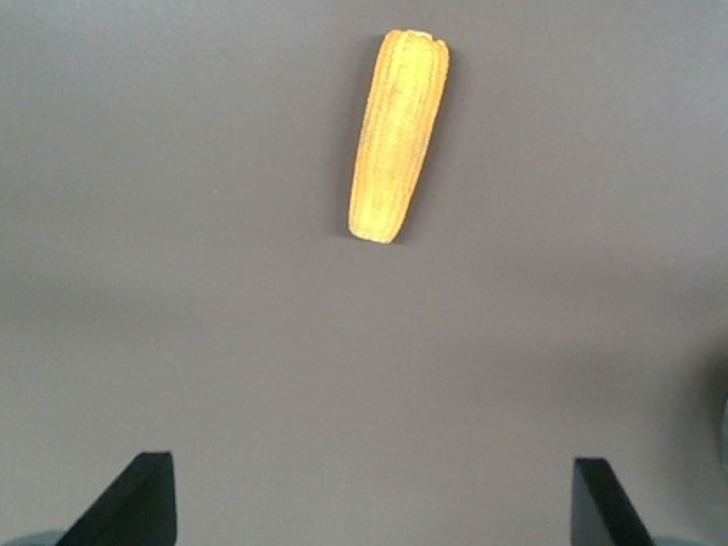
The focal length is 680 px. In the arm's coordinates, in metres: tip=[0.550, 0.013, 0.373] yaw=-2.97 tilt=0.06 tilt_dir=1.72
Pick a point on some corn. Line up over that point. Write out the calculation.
Corn: pixel (410, 74)
Going straight down, the gripper lands at: (406, 220)
Error right in the image ≈ 0.005 m
Error up in the image ≈ 0.111 m
Image right, in the arm's axes = (cos(yaw), sin(yaw)) = (cos(-2.97), sin(-2.97)) = (-0.985, -0.171)
Image up, in the arm's axes = (-sin(yaw), cos(yaw)) = (0.171, -0.985)
Move = error right × image right + error up × image up = 0.005 × (-0.985, -0.171) + 0.111 × (0.171, -0.985) = (0.014, -0.110) m
Goal = tip + move = (0.550, 0.013) + (0.014, -0.110) = (0.564, -0.097) m
Distance to move = √(0.014² + (-0.110)²) = 0.111 m
Lined up to begin with (within 0.02 m)? 0.111 ≥ 0.02, so no
